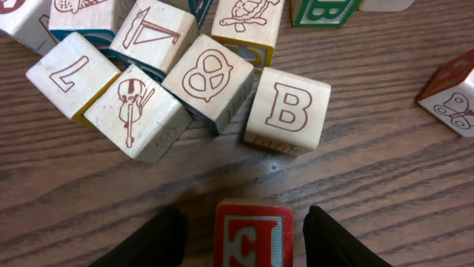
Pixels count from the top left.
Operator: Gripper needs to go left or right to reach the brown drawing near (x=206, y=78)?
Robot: Left
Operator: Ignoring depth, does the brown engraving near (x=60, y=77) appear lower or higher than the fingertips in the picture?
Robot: Higher
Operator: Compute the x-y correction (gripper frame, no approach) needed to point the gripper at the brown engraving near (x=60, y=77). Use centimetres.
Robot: Left 7.6 centimetres and up 4.9 centimetres
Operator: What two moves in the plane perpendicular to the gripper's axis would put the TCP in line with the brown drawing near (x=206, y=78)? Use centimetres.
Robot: Left 1.3 centimetres and up 4.8 centimetres
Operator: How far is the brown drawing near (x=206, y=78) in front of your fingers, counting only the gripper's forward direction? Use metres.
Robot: 0.032 metres
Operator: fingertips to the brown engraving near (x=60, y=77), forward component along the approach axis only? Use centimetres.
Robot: 3.2 centimetres
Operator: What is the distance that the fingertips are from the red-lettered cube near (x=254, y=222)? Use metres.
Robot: 0.010 metres
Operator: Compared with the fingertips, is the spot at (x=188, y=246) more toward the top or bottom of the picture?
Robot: Bottom
